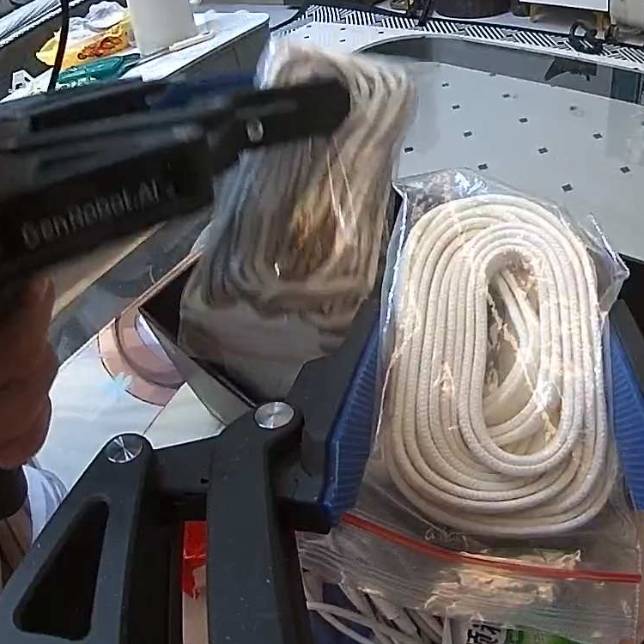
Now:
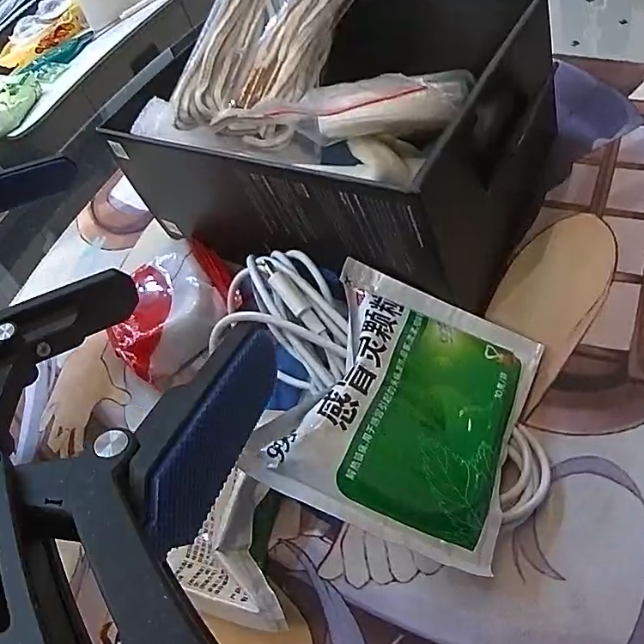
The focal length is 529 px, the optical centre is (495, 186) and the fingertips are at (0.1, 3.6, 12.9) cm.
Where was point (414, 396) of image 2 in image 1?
out of view
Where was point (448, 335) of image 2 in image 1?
[541, 643]
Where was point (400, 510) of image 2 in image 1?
out of view
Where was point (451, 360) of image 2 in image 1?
out of view
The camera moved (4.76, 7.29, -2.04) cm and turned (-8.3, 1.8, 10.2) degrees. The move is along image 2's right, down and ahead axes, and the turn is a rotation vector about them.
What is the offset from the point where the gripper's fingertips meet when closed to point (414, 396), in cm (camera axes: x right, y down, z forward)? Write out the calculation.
Same point in image 1: out of view, so can't triangulate
Estimated depth ≈ 13.4 cm
Right of the camera ≈ -2.2 cm
Down from the camera ≈ 5.7 cm
Offset = (right, down, depth) − fingertips = (-2.2, 5.7, 13.4) − (0.1, 3.6, 12.9) = (-2.3, 2.1, 0.5) cm
Would closing now pinch that exact spot? no
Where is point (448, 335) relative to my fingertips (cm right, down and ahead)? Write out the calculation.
Same point in image 1: (541, 643)
Lens distortion: too large to triangulate
Estimated depth ≈ 15.6 cm
Right of the camera = (x − centre x) × depth / focal length = (448 − 495) × 15.6 / 529 = -1.4 cm
Down from the camera = (y − centre y) × depth / focal length = (335 − 186) × 15.6 / 529 = 4.4 cm
Offset = (right, down, depth) − fingertips = (-1.4, 4.4, 15.6) − (0.1, 3.6, 12.9) = (-1.5, 0.8, 2.7) cm
Would closing now pinch that exact spot? no
